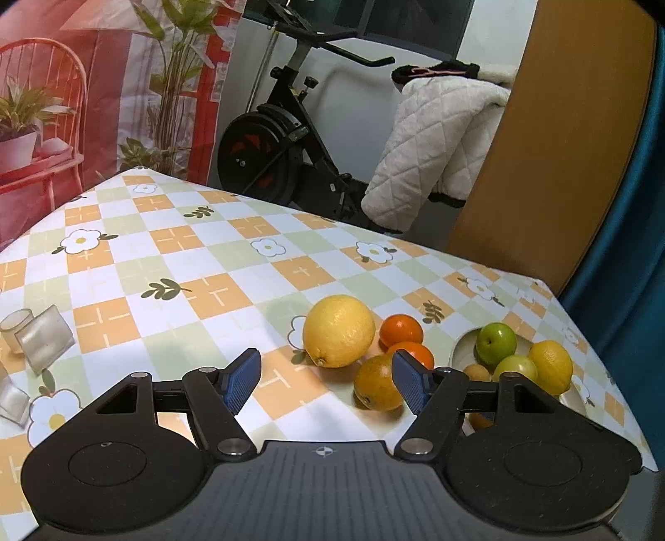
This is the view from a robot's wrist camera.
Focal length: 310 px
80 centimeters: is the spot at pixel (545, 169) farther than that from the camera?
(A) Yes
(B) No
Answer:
B
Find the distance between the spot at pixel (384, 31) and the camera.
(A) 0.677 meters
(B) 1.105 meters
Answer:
B
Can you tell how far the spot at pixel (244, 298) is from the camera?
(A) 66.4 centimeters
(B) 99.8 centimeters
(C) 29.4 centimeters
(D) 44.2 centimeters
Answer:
C
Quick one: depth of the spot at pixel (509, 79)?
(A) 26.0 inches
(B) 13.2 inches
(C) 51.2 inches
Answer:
A
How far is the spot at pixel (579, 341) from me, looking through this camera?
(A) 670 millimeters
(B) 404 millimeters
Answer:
B
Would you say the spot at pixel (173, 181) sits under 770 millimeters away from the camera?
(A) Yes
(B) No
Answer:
A
